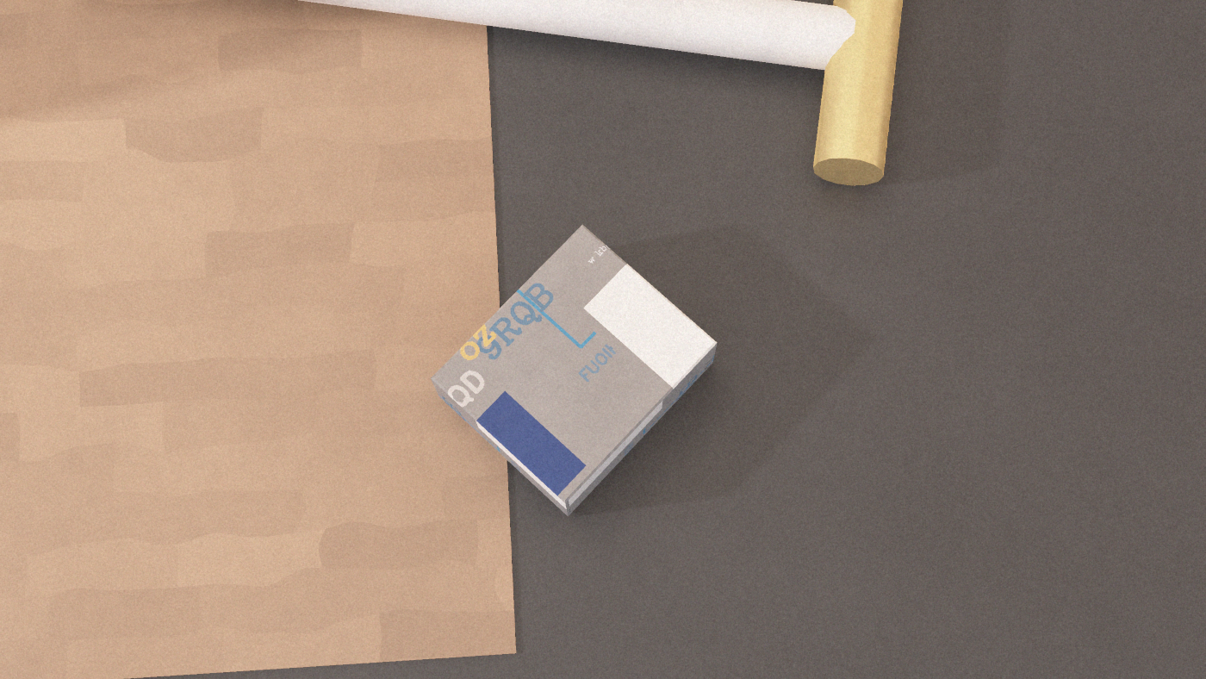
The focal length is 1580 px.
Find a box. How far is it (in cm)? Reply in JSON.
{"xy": [575, 369], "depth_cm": 56.9}
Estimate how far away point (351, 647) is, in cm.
57.3
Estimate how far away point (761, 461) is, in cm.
59.1
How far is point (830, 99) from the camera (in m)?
0.606
